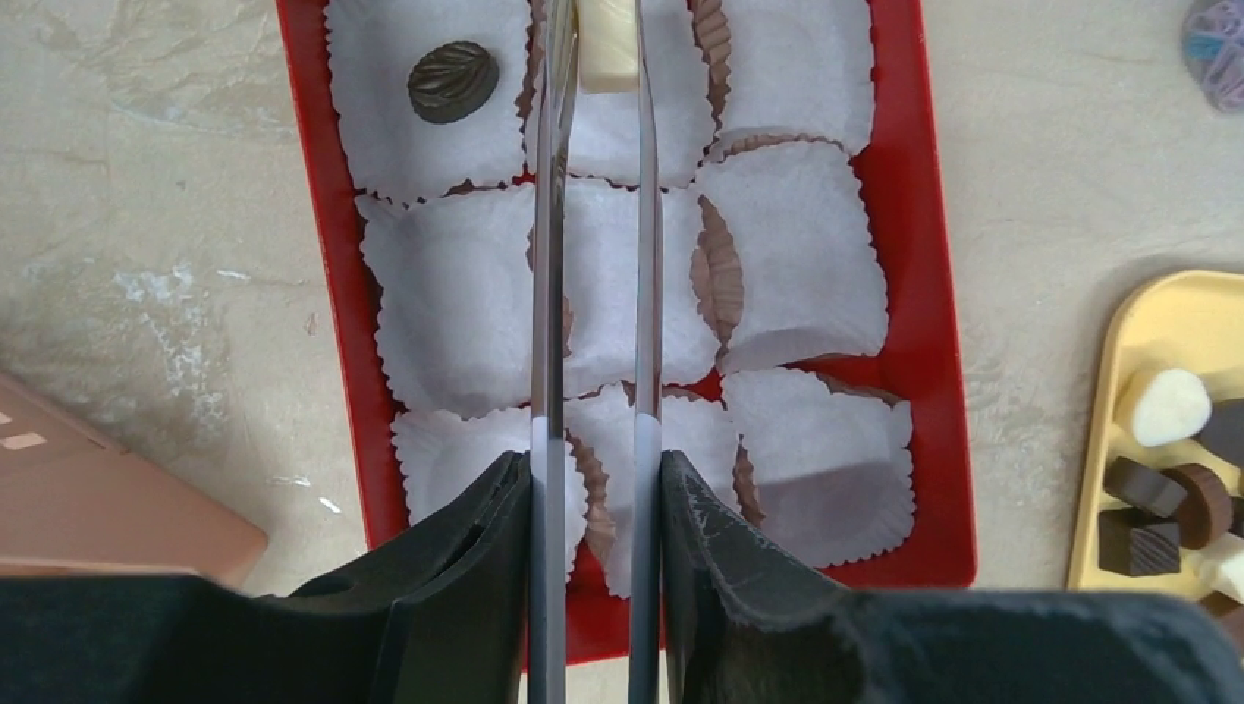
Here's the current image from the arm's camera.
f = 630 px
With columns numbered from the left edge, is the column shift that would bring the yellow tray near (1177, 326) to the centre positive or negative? negative
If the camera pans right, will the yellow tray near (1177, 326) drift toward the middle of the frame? yes
